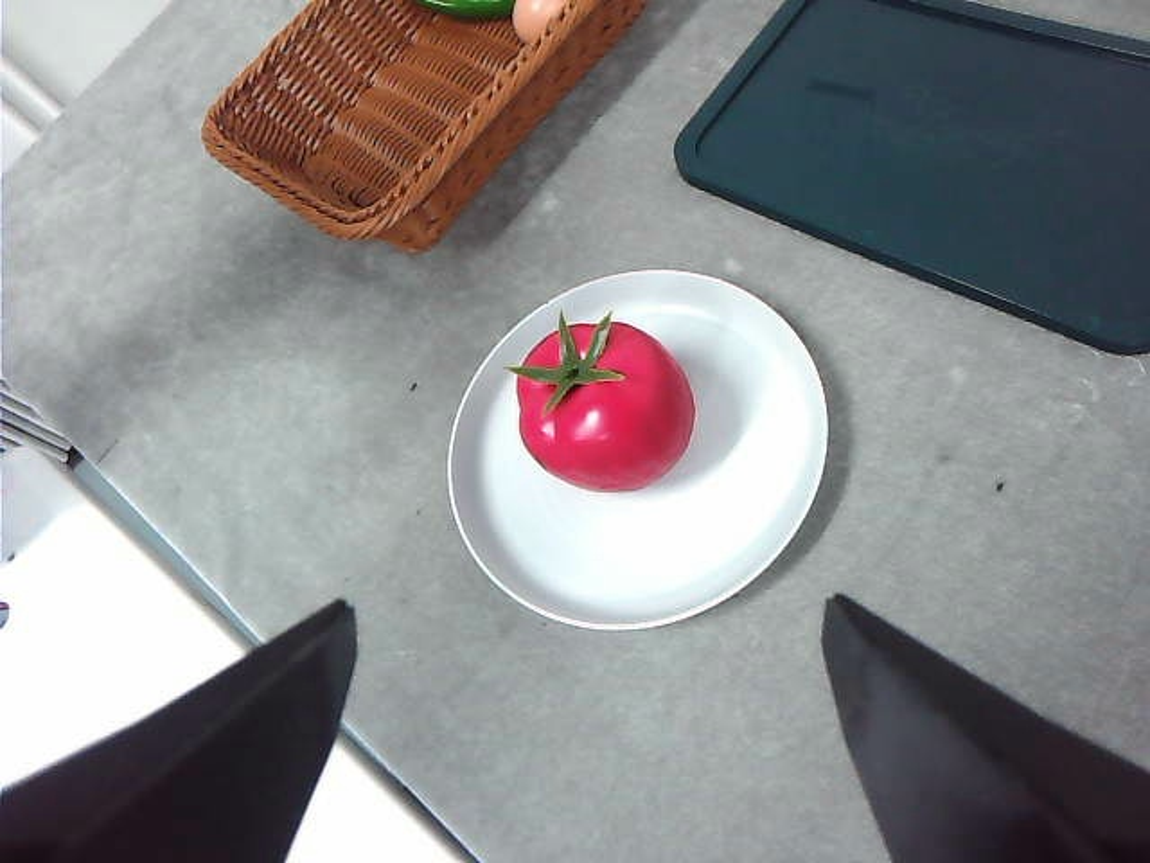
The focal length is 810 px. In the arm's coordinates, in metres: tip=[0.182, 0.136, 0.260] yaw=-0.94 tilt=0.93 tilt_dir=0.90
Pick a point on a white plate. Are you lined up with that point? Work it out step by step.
White plate: pixel (719, 522)
Spot straight below the gripper: (789, 790)
Offset right in the picture: about -0.017 m
Offset up in the picture: about 0.110 m
Picture right, in the arm's axes = (cos(yaw), sin(yaw)) = (cos(-0.94), sin(-0.94)) = (0.590, -0.808)
Picture up, in the arm's axes = (-sin(yaw), cos(yaw)) = (0.808, 0.590)
Move = offset right * picture right + offset up * picture up = -0.017 * (0.590, -0.808) + 0.110 * (0.808, 0.590) = (0.079, 0.079) m
Goal = tip + move = (0.182, 0.136) + (0.079, 0.079) = (0.261, 0.215) m
Length of the move = sqrt(0.079^2 + 0.079^2) = 0.112 m
Lined up (within 0.02 m)? 0.112 >= 0.02, so no
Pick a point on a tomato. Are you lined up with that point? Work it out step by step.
Tomato: pixel (604, 407)
Spot straight below the gripper: (789, 790)
Offset right in the picture: about -0.052 m
Offset up in the picture: about 0.141 m
Picture right, in the arm's axes = (cos(yaw), sin(yaw)) = (cos(-0.94), sin(-0.94)) = (0.590, -0.808)
Picture up, in the arm's axes = (-sin(yaw), cos(yaw)) = (0.808, 0.590)
Move = offset right * picture right + offset up * picture up = -0.052 * (0.590, -0.808) + 0.141 * (0.808, 0.590) = (0.083, 0.125) m
Goal = tip + move = (0.182, 0.136) + (0.083, 0.125) = (0.265, 0.261) m
Length of the move = sqrt(0.083^2 + 0.125^2) = 0.150 m
Lined up (within 0.02 m)? 0.150 >= 0.02, so no
